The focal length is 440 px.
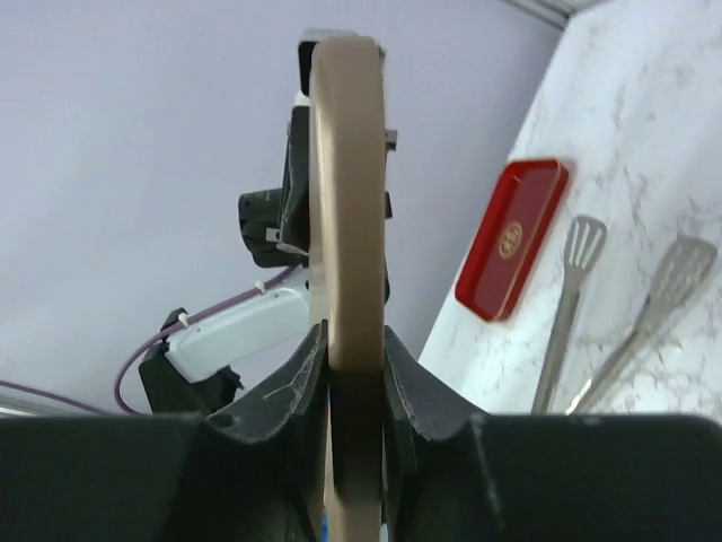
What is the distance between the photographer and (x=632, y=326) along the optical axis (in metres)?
0.402

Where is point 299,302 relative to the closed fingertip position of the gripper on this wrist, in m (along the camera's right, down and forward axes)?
(-0.055, 0.008, 0.275)

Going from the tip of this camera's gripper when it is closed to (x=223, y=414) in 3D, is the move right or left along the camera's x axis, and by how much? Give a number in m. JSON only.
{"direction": "left", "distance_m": 0.021}

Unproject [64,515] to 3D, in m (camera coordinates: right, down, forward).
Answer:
(-0.020, 0.016, 0.029)

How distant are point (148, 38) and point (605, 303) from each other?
748 mm

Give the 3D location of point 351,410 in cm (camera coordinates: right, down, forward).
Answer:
(-0.2, 3.1, 10.0)

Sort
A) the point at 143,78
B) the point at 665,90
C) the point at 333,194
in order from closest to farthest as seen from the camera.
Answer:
the point at 333,194 → the point at 665,90 → the point at 143,78

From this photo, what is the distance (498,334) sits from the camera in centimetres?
61.0

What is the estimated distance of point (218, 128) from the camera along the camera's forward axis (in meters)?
0.743

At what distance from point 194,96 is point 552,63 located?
58.5 cm

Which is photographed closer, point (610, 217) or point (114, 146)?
point (610, 217)

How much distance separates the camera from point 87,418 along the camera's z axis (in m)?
0.034

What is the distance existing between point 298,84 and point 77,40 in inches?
13.59

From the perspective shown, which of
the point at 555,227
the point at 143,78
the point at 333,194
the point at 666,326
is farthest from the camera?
the point at 143,78

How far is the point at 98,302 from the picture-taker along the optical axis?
81.2 cm

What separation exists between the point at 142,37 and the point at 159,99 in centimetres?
9.3

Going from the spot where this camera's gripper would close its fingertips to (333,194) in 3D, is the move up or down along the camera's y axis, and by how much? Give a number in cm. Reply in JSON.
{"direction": "up", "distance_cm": 3.6}

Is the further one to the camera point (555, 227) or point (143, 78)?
point (143, 78)

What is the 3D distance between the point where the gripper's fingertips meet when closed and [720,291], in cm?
33.6

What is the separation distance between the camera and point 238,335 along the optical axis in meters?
0.453

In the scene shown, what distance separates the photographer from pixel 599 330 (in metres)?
0.438

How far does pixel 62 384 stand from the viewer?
0.857 metres

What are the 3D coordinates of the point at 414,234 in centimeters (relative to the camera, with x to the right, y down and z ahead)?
(10.6, -7.2, 84.3)

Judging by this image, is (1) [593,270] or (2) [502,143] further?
(2) [502,143]

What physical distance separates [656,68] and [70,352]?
40.29 inches

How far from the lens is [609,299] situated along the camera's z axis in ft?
1.434

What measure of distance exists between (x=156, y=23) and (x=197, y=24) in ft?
0.209
